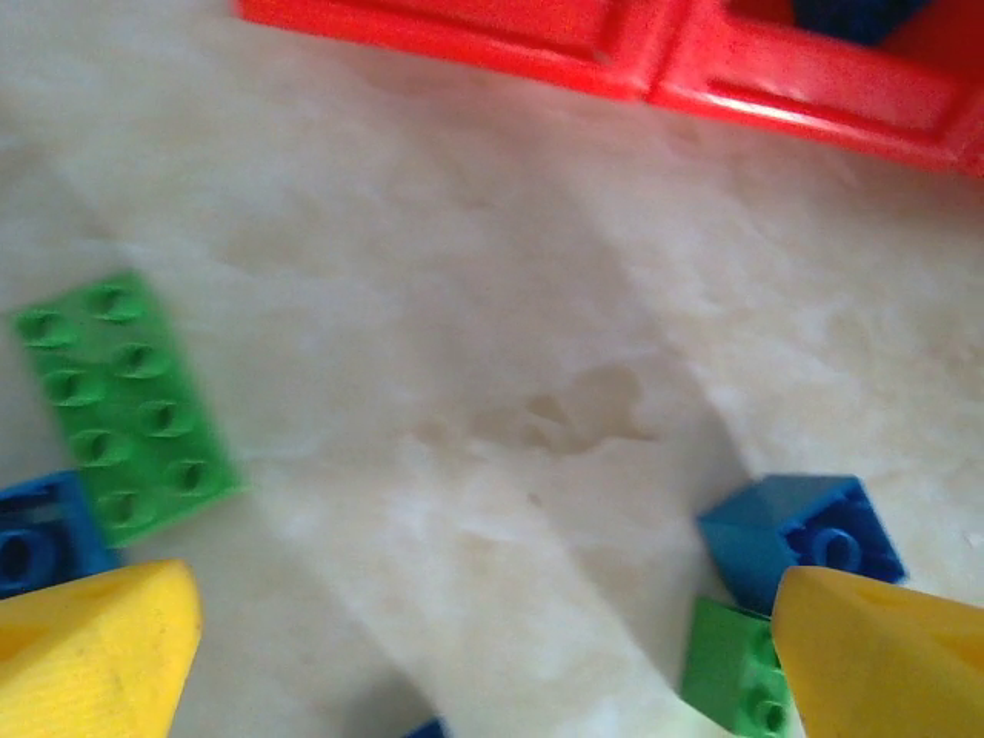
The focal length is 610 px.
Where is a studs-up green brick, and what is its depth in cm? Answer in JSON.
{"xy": [148, 452], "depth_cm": 14.7}
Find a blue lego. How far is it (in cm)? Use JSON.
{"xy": [784, 521], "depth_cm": 16.2}
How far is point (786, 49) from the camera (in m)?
0.184
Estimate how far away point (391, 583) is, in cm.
17.5
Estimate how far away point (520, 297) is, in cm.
19.7
